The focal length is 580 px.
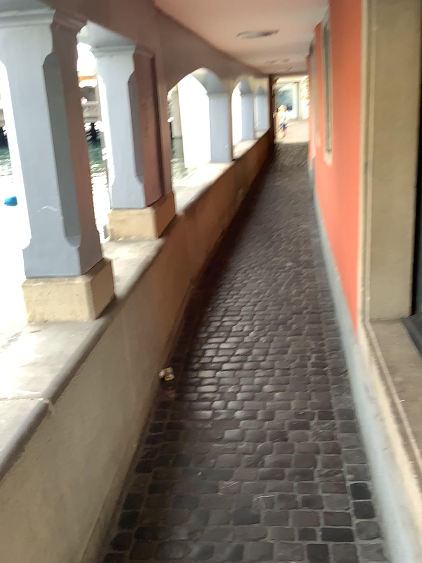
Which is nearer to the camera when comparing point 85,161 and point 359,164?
point 85,161

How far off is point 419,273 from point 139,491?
60.2 inches

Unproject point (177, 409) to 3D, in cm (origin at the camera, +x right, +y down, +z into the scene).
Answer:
(-17, 65, 296)

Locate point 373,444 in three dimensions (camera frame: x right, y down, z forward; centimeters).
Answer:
(60, 61, 215)

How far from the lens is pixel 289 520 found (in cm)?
212

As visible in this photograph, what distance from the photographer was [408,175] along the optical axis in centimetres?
238

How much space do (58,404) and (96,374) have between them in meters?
0.38

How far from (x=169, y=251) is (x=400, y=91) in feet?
6.14

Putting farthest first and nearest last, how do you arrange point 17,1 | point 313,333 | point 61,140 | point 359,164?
point 313,333 → point 359,164 → point 61,140 → point 17,1

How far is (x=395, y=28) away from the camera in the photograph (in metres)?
2.24

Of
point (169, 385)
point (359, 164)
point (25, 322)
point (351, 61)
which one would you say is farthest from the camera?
point (169, 385)

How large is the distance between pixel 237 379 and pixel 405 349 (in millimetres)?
1185

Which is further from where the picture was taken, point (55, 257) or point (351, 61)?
point (351, 61)

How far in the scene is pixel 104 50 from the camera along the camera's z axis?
10.5 ft

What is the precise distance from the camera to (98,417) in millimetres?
2136

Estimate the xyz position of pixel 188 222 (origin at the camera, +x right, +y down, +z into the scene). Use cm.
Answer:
(-17, -46, 446)

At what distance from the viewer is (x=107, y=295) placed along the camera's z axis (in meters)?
2.49

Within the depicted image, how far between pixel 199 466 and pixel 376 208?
134cm

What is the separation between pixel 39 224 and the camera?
7.24ft

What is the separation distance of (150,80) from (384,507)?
9.20 feet

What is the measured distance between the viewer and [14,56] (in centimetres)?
201

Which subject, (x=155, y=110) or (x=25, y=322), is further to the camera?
(x=155, y=110)

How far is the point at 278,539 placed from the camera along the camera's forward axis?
2.04 m
